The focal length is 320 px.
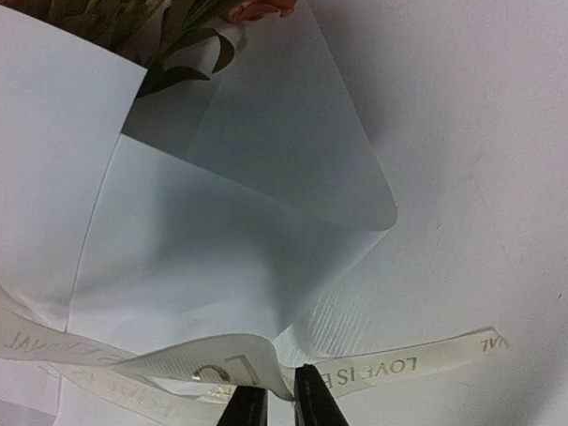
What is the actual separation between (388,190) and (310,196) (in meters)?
0.04

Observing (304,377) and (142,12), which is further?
(142,12)

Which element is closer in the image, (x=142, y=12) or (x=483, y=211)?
(x=142, y=12)

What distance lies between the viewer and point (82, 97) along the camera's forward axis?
8.4 centimetres

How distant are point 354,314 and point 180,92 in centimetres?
14.6

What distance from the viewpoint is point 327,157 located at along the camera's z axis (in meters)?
0.15

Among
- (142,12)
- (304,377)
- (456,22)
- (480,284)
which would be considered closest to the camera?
(304,377)

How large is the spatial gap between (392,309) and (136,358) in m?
0.13

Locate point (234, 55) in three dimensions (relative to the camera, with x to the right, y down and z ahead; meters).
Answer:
(-0.023, -0.075, 0.141)

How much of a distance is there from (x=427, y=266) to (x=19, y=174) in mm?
196

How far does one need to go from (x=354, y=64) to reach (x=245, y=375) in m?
0.14

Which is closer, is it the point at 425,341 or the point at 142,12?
the point at 142,12

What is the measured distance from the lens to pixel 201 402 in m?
0.14

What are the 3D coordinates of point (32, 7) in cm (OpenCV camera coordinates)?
(-10.4, -8.6, 8.7)

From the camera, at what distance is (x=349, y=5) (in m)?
0.14

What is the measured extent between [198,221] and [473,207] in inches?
5.73

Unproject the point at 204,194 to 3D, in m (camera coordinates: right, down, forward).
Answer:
(-0.022, -0.005, 0.089)

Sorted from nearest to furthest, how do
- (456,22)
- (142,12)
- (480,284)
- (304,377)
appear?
1. (304,377)
2. (142,12)
3. (456,22)
4. (480,284)

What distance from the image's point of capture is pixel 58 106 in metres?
0.09

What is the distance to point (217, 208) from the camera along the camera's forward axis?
0.09 m

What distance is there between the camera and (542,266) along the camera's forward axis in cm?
16.5

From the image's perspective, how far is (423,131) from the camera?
0.15 meters

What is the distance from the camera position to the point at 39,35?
81 mm
